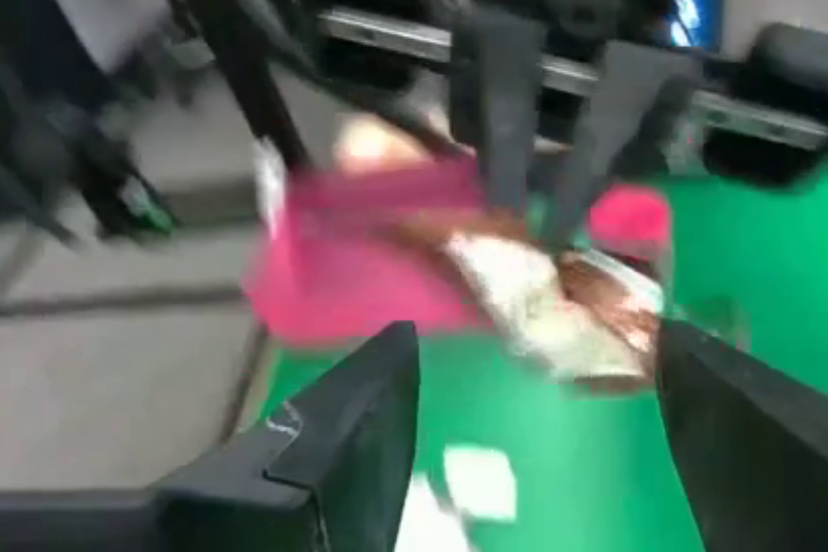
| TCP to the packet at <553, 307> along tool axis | 4.7 cm |
